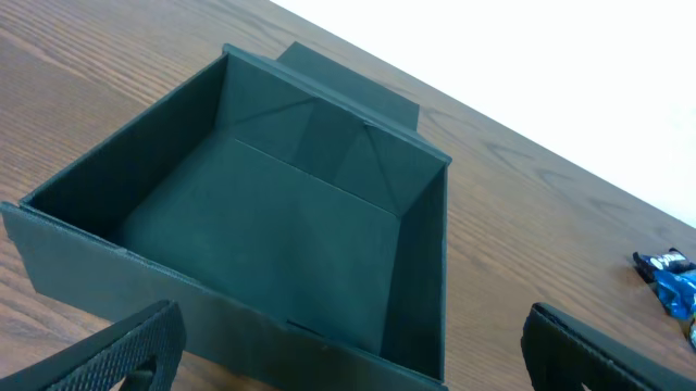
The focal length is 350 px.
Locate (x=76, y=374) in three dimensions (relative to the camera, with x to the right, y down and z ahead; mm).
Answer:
(-47, 31, 60)

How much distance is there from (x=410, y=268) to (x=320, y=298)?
6.9 cm

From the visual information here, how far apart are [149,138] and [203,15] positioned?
1.021 feet

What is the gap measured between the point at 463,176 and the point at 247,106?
0.28 m

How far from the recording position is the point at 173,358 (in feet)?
0.30

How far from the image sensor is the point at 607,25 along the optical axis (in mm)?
519

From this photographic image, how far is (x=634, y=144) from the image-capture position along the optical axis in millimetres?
609

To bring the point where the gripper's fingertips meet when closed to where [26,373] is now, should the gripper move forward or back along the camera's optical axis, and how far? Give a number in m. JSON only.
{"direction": "back", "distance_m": 0.037}

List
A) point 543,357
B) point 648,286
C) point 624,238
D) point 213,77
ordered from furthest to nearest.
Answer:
point 624,238 > point 648,286 > point 213,77 > point 543,357

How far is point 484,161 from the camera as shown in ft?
1.62

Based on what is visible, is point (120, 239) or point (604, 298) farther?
point (604, 298)

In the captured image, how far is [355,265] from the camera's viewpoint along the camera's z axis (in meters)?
0.28

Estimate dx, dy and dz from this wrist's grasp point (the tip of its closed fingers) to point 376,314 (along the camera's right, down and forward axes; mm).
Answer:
(20, 54, 167)

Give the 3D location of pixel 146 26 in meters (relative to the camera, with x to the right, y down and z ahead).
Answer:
(-0.222, -0.184, 0.379)

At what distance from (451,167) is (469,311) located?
7.81 inches

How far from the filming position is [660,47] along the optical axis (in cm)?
52.0

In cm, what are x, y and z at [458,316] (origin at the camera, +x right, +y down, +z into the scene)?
(8.9, 10.0, 29.3)

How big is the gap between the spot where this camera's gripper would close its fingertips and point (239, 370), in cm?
13.6

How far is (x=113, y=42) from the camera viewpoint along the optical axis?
0.34 meters

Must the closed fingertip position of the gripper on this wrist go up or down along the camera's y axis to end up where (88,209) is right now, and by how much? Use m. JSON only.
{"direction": "up", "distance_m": 0.027}

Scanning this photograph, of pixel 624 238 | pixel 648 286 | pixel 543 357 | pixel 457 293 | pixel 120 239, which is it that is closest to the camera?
pixel 543 357

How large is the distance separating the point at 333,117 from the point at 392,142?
0.168ft

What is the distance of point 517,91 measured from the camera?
0.60 metres

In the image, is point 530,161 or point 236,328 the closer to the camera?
point 236,328

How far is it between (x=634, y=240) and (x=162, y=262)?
623mm

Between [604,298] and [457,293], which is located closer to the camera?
[457,293]

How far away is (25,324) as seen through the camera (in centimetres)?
17.8
